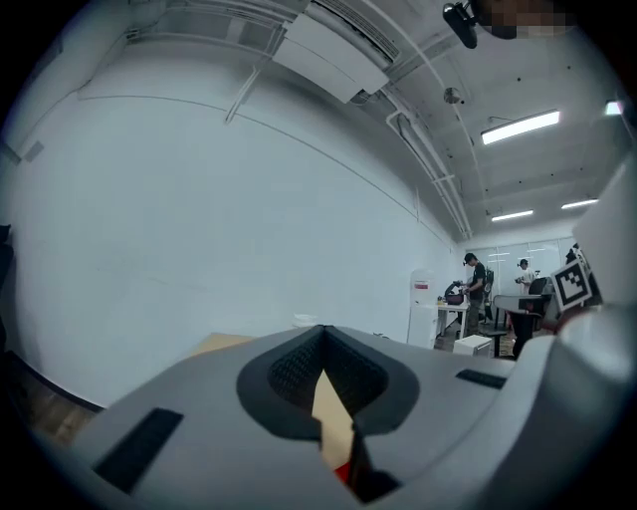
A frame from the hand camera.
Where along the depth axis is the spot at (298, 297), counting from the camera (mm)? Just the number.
900
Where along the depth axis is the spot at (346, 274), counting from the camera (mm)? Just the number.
1146
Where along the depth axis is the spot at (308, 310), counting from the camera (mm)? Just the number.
929
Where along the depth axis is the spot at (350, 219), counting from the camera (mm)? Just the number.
1230
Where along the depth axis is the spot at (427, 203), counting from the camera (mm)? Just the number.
2509
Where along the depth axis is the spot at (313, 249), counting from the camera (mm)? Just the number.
994
